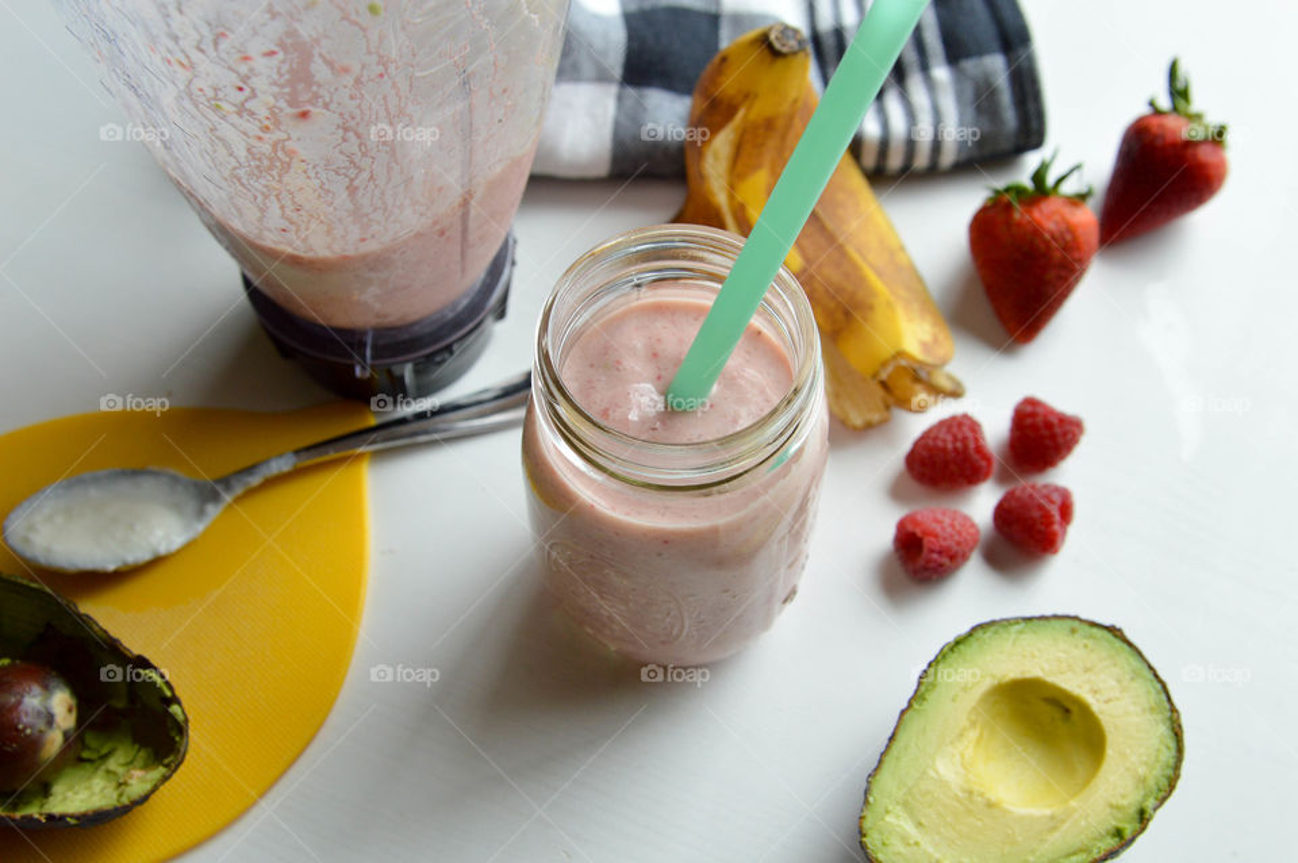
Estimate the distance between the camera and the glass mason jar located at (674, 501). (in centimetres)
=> Roughly 44 centimeters.
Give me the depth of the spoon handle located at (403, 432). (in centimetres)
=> Roughly 54 centimeters.
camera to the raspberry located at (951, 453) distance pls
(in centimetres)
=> Roughly 53 centimeters.
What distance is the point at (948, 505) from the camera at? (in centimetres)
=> Roughly 54 centimeters.
